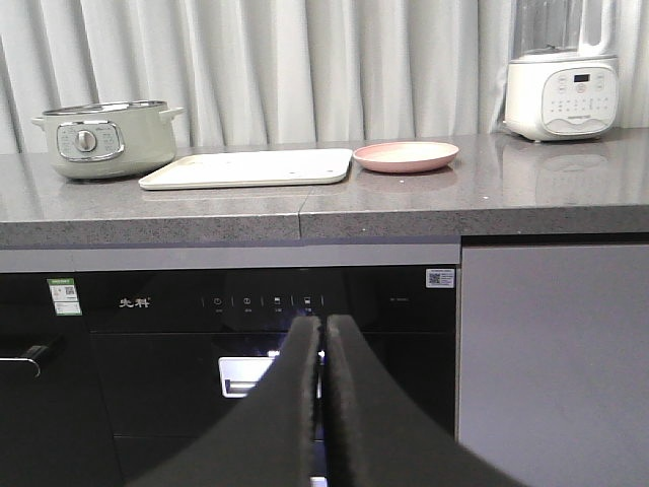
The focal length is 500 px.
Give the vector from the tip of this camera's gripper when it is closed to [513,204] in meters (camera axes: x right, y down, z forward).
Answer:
(0.261, -0.061, 0.575)

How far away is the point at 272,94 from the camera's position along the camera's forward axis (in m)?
1.316

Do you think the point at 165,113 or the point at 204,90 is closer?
the point at 165,113

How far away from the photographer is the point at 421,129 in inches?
51.34

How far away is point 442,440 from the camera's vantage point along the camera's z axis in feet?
0.229

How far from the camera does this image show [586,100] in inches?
40.42

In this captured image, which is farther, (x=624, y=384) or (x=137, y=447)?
(x=137, y=447)

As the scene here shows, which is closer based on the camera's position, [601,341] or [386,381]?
[386,381]

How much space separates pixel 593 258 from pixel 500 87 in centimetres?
64.6

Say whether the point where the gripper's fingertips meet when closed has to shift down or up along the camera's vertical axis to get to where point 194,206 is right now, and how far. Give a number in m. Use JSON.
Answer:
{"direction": "up", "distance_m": 0.063}

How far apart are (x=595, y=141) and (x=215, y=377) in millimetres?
900

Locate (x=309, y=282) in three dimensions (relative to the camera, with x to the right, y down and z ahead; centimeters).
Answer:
(-2.2, 8.5, 76.7)

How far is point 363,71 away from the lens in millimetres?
1270

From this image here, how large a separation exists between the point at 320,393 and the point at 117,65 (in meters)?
1.417

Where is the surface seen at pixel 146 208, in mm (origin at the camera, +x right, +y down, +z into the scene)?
(-281, -30, 796)

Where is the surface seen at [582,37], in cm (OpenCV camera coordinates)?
(53.2, -39.3, 104.4)

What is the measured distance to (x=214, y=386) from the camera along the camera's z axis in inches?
33.41

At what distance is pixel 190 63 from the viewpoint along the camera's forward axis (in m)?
1.315

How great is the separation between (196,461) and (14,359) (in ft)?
3.065

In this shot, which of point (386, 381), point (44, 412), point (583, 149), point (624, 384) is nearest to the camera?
point (386, 381)

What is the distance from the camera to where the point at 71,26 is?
4.291 ft

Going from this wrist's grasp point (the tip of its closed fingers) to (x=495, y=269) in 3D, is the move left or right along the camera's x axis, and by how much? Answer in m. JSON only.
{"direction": "right", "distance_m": 0.250}

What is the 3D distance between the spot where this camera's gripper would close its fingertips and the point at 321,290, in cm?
65.3

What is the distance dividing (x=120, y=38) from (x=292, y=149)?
21.66 inches

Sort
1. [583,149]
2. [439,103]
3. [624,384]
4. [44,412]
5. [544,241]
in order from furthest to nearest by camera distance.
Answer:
[439,103]
[583,149]
[44,412]
[624,384]
[544,241]

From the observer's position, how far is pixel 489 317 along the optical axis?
0.770m

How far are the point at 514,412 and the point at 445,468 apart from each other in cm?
86.5
